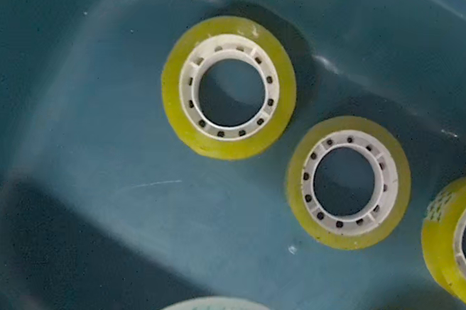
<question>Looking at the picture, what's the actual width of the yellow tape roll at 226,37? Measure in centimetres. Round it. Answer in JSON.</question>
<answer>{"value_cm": 5}</answer>
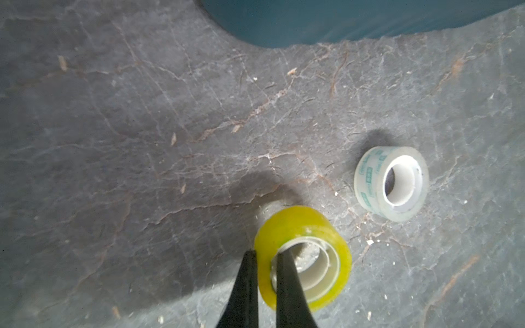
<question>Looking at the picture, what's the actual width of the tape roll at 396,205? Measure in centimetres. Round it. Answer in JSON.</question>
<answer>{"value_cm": 5}</answer>
